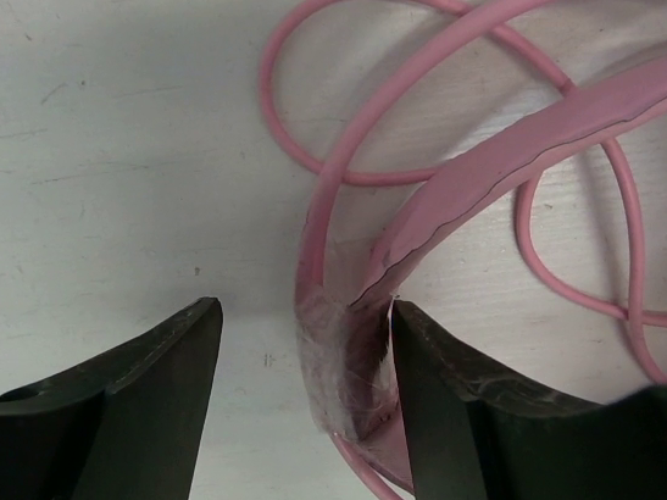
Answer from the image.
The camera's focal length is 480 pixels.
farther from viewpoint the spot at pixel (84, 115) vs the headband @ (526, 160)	The spot at pixel (84, 115)
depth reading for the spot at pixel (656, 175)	153 mm
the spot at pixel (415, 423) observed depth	106 mm
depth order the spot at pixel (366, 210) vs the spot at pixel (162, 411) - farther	The spot at pixel (366, 210)
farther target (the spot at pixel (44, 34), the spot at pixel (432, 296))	The spot at pixel (432, 296)
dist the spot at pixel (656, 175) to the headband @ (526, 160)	80 mm
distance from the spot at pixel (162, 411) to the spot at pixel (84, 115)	100 mm
